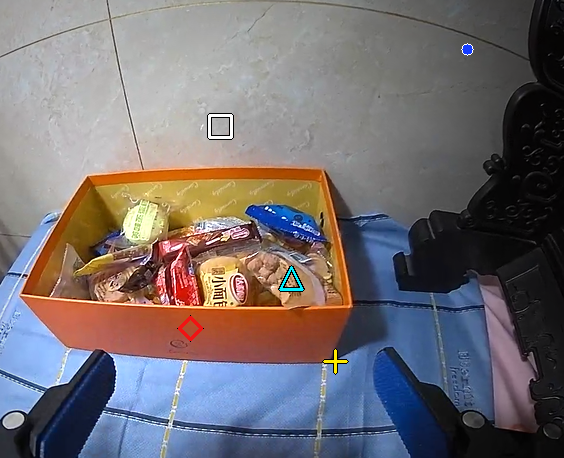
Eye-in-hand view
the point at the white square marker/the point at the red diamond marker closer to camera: point at the red diamond marker
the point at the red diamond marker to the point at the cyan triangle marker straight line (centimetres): 10
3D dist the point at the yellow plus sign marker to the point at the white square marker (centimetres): 32
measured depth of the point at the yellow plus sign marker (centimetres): 34
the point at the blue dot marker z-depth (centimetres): 29
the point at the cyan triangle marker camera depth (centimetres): 27
